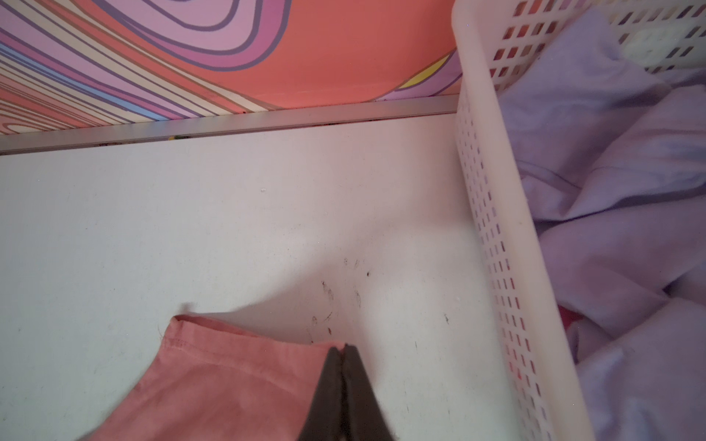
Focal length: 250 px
quick check: point x=485, y=346 or point x=92, y=190 closer to cam?
A) point x=485, y=346 B) point x=92, y=190
Answer:
A
Could you work out the distance between point x=115, y=166 and point x=180, y=311?
A) 33.1 centimeters B) 16.3 centimeters
Answer:
B
depth from camera for point x=149, y=154
A) 48.4 centimeters B) 13.8 centimeters C) 25.9 centimeters
Answer:
C
need distance point x=273, y=85 to point x=92, y=190
A) 20.9 centimeters B) 14.2 centimeters C) 30.8 centimeters
Answer:
A
Where along the depth axis is point x=180, y=311, counting from the camera?
A) 21.6 centimeters B) 34.8 centimeters
Answer:
A
Work out how far point x=315, y=126 is from the camera's viewpoint.
A) 27.5 centimeters B) 42.1 centimeters
Answer:
A
